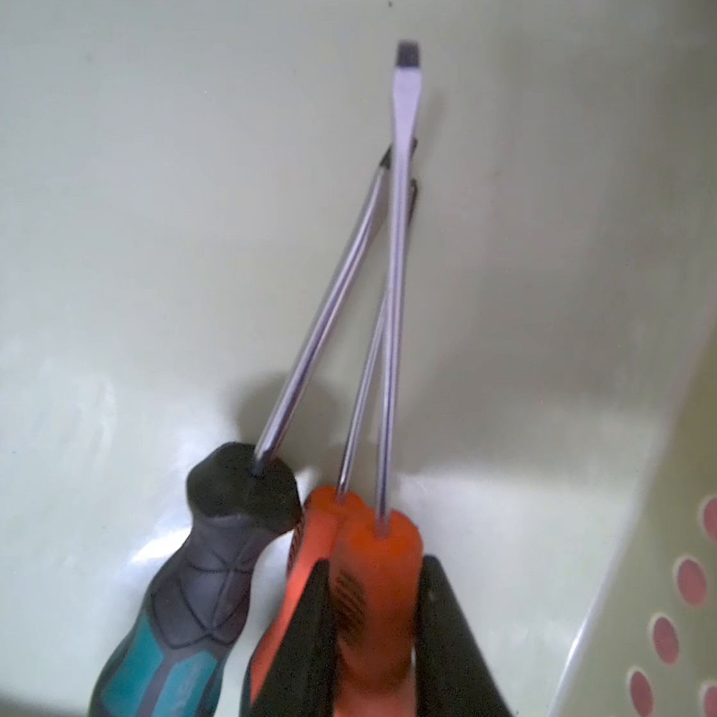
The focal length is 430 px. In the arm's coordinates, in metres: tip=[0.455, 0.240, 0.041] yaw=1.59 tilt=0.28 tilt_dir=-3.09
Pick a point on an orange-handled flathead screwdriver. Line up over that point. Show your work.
Orange-handled flathead screwdriver: pixel (375, 600)
Going straight down, the gripper lands at: (385, 586)
Error right in the image: about -0.002 m
Error up in the image: about 0.011 m, after correcting for the viewing angle (in raw pixels, the point is below the landing spot)
Image right, in the arm's axes = (cos(yaw), sin(yaw)) = (cos(1.59), sin(1.59)) = (-0.019, 1.000)
Image up, in the arm's axes = (-sin(yaw), cos(yaw)) = (-1.000, -0.019)
Move = error right * image right + error up * image up = -0.002 * (-0.019, 1.000) + 0.011 * (-1.000, -0.019) = (-0.011, -0.002) m
Target = tip + move = (0.455, 0.240) + (-0.011, -0.002) = (0.444, 0.238) m
Length of the move = sqrt((-0.011)^2 + (-0.002)^2) = 0.011 m
Lined up already (within 0.02 m)? 0.011 < 0.02, so yes
